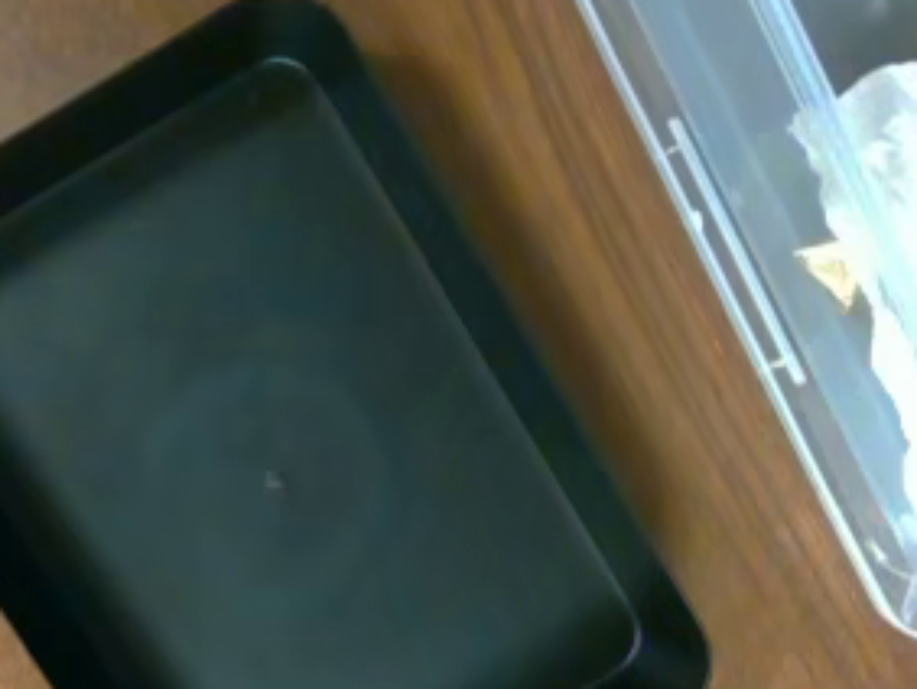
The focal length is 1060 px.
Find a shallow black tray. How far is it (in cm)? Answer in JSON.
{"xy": [186, 352], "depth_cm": 36.5}
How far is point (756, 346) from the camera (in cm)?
37.7
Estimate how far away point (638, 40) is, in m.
0.367
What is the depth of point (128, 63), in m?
0.359
